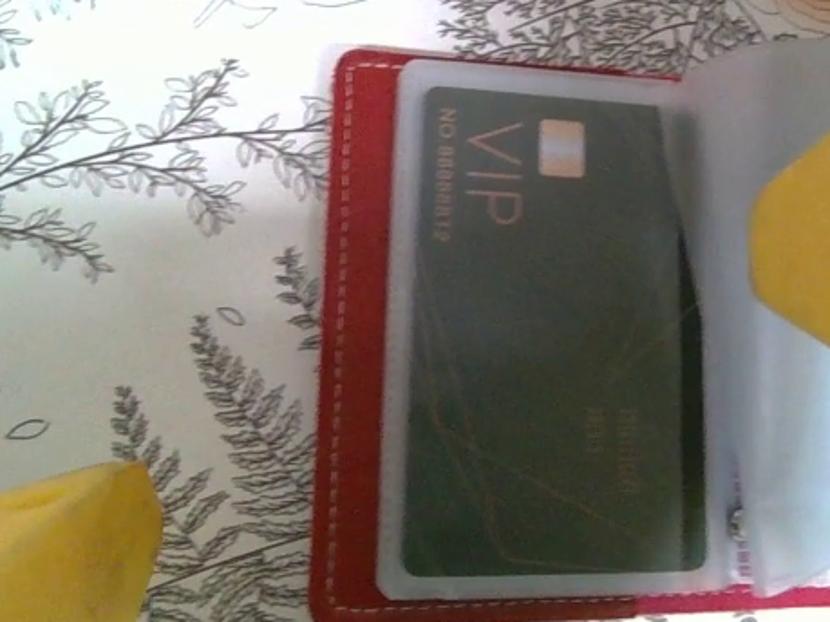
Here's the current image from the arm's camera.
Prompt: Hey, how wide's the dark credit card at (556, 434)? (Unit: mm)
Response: 53 mm

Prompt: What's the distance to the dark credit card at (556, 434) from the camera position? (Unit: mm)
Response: 128 mm

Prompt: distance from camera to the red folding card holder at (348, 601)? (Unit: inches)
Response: 4.8 in

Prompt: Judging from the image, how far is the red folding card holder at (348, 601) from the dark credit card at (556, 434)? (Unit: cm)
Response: 4.6 cm

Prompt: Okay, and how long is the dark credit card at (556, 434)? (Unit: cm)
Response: 8.8 cm

